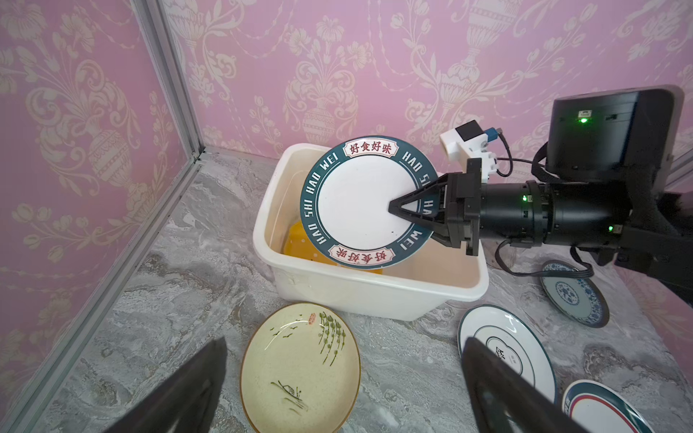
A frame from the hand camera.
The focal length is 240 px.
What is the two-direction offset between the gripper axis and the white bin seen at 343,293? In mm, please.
3 millimeters right and 186 millimeters down
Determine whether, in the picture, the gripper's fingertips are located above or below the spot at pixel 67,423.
above
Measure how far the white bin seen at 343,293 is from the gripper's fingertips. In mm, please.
290 millimeters
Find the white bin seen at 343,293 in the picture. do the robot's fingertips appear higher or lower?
lower
